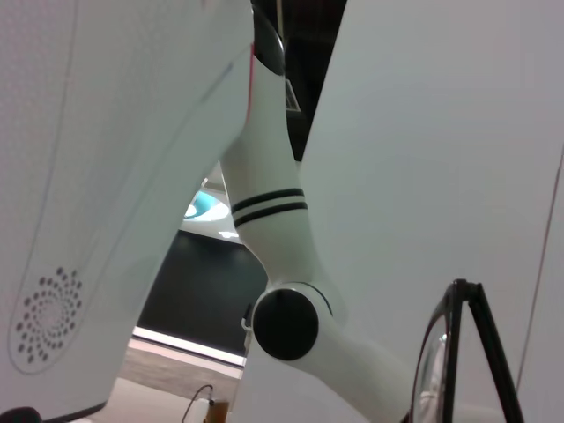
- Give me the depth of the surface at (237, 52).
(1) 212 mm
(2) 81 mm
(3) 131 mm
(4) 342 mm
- 4
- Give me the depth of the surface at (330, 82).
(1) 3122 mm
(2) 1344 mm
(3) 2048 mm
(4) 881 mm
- 4
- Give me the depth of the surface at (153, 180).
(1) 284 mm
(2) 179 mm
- 1
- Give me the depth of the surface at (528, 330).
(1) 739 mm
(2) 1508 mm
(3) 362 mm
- 1
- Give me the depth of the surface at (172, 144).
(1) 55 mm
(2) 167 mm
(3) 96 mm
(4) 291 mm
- 4
